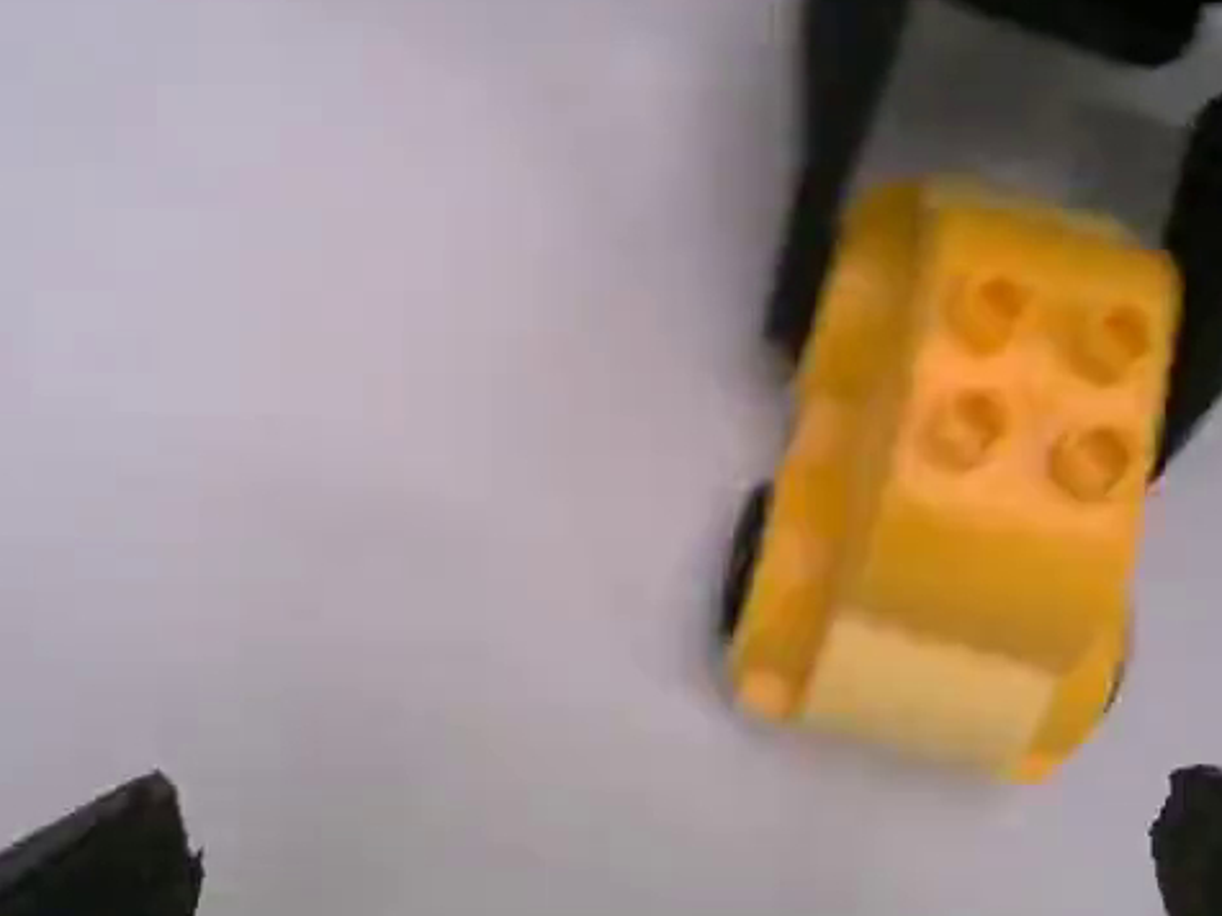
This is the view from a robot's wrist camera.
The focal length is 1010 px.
The yellow vehicle near (927,598) measures 5.0 cm across.
The distance from the camera to the yellow vehicle near (927,598) is 13.8 cm.
In the real world, the longest dimension of the yellow vehicle near (927,598) is about 8.4 cm.
